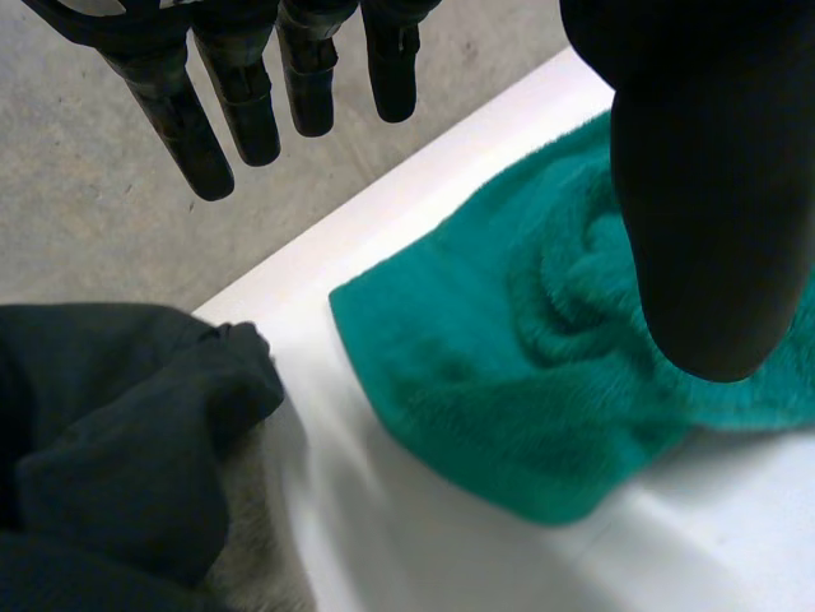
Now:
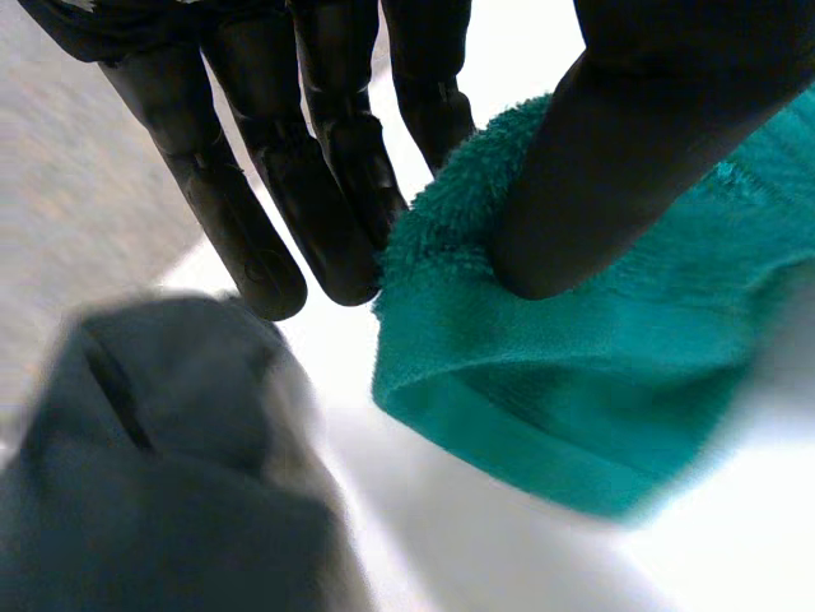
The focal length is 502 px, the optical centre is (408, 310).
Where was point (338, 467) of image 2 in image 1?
[305, 542]
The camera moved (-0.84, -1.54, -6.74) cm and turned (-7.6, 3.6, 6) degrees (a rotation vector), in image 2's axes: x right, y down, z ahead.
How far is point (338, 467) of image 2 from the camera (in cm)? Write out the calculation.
Match in image 1: (305, 542)
Lens distortion: small
With the camera's turn undone = (305, 542) rotated by (7.6, -3.6, -6) degrees = (299, 478)
Parallax in x = 299 - 338 = -39 px
Pixels from centre = 299 - 408 = -109 px
Depth = (focal length × move right - pixels from centre × move ahead) / parallax = (502 × (-0.84) - (-109) × (-6.74)) / (-39) = (-421.68 - 734.66) / (-39) = -1156.34 / (-39) = 29.6 cm
